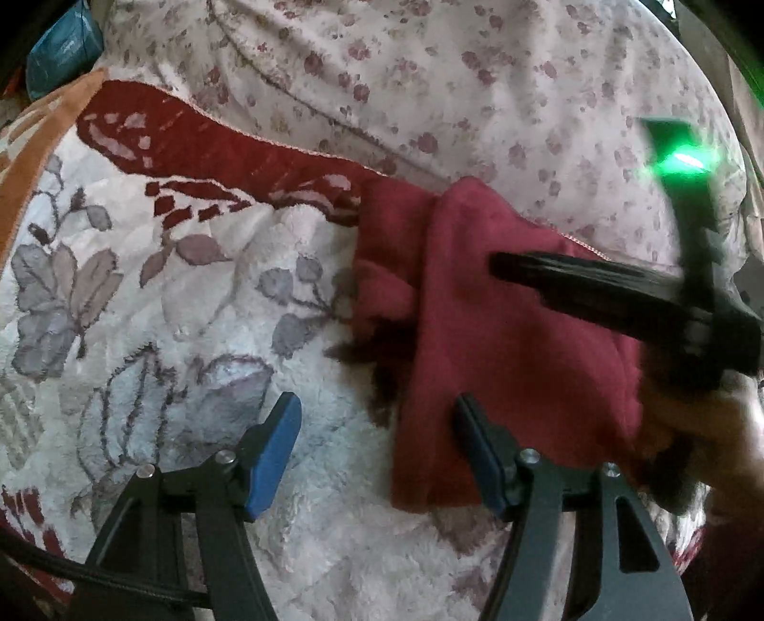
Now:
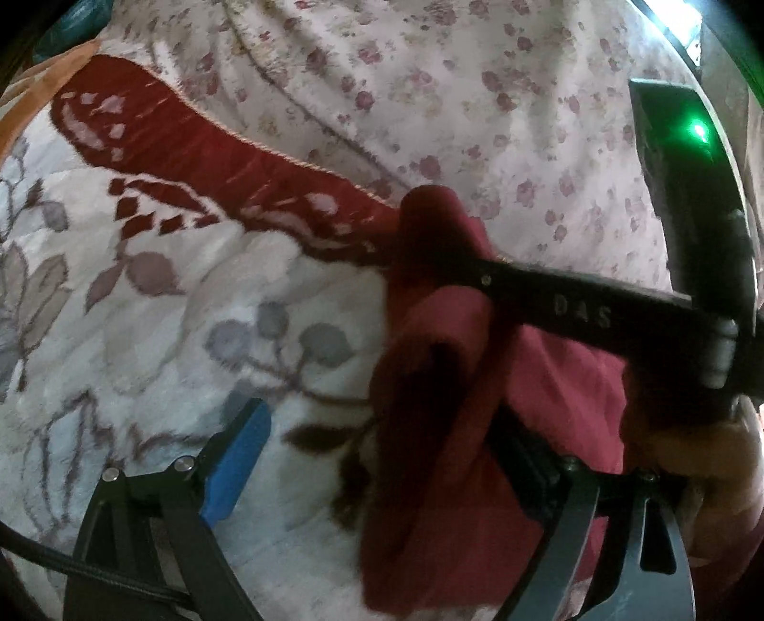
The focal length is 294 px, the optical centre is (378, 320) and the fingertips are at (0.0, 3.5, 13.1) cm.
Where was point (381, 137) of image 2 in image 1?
[381, 122]
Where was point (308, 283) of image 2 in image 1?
[334, 241]
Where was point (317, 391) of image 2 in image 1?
[350, 318]
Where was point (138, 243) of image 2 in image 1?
[181, 230]
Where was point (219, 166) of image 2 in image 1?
[242, 163]
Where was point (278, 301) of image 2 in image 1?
[311, 255]
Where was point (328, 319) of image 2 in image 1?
[353, 267]
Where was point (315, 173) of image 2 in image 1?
[327, 160]
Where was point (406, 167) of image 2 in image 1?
[406, 145]
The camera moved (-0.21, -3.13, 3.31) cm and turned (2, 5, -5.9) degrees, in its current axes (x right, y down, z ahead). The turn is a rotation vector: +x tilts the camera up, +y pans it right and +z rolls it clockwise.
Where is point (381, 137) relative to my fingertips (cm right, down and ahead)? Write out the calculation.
Match in image 1: (381, 122)
Lens distortion: too large to triangulate
Estimated depth ≈ 25.0 cm
Right of the camera ≈ 0.4 cm
Down from the camera ≈ -18.1 cm
From the fingertips = (right, down, depth) − fingertips = (0.4, -18.1, 25.0) − (0.0, 3.5, 13.1) = (0.4, -21.6, 11.9) cm
Between the fingers? no
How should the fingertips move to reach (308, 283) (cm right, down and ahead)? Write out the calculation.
Match in image 1: (334, 241)
Lens distortion: small
With the camera's turn undone = (334, 241) rotated by (-2, -5, 5.9) degrees = (316, 245)
Shift in y = 245 − 283 = -38 px
Pixels from centre = 245 − 320 = -75 px
Depth = (focal length × move down − pixels from centre × move ahead) ÷ shift = (294 × (-3.13) − (-75) × 3.31) ÷ (-38) = (-920.22 − (-248.25)) ÷ (-38) = -671.97 ÷ (-38) = 17.7 cm
Right of the camera = (x − centre x) × depth ÷ focal length = (308 − 378) × 17.7 ÷ 294 = -4.2 cm
Down from the camera = (y − centre y) × depth ÷ focal length = (283 − 320) × 17.7 ÷ 294 = -2.2 cm
From the fingertips = (right, down, depth) − fingertips = (-4.2, -2.2, 17.7) − (0.0, 3.5, 13.1) = (-4.2, -5.7, 4.6) cm
Between the fingers? no
